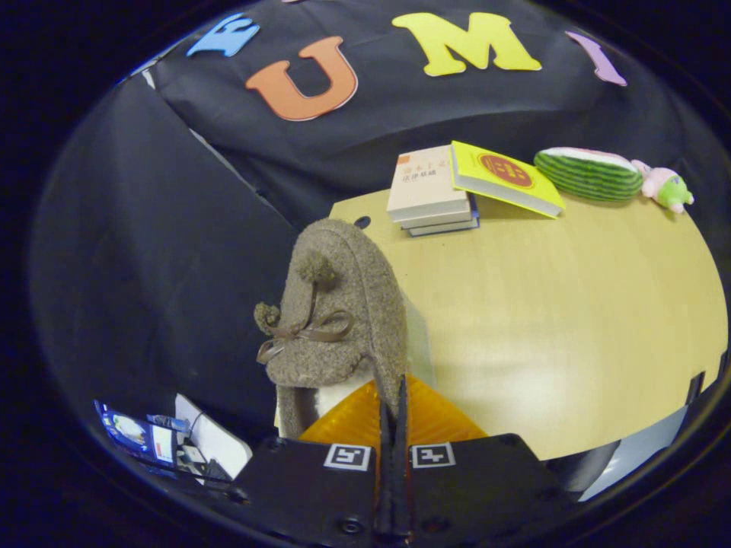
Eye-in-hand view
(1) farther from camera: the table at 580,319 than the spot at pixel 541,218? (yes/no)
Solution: no
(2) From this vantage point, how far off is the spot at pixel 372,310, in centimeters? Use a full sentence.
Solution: The spot at pixel 372,310 lies at roughly 15.2 cm from the camera.
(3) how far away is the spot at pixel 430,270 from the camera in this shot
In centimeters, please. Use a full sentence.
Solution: The depth of the spot at pixel 430,270 is 51.0 cm.
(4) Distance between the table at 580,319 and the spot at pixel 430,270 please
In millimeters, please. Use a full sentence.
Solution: The real-world distance between the table at 580,319 and the spot at pixel 430,270 is approximately 322 mm.
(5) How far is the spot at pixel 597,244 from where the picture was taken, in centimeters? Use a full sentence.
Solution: The distance from the camera to the spot at pixel 597,244 is 33.7 cm.
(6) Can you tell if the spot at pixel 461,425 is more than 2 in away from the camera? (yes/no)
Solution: yes
